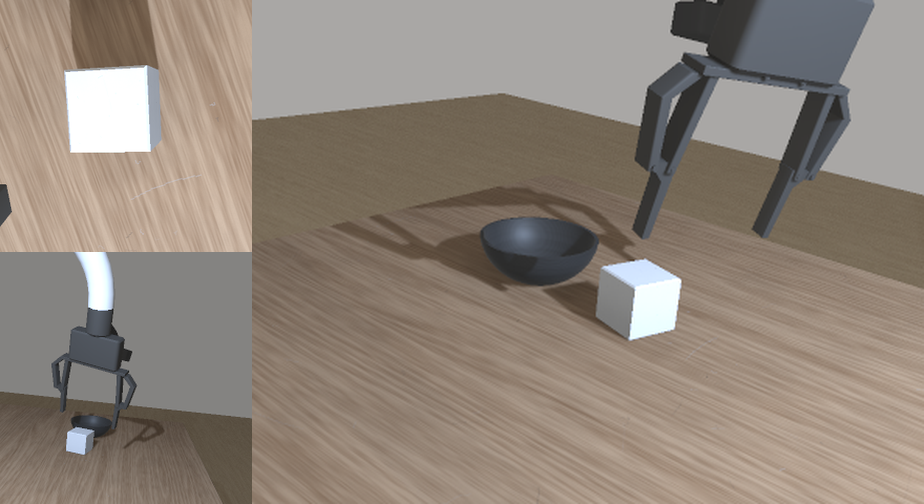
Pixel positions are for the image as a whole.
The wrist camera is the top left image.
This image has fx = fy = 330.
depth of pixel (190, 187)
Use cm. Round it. Roughly 21cm from the viewpoint.
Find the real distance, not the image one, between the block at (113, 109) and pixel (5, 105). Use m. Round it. Straight line: 0.10m.
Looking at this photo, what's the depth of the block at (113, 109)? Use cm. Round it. 17cm, roughly.
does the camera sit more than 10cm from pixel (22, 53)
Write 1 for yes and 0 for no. 1
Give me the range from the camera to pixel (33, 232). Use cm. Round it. 24cm from the camera.
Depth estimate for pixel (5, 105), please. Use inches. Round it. Somewhere near 9in.
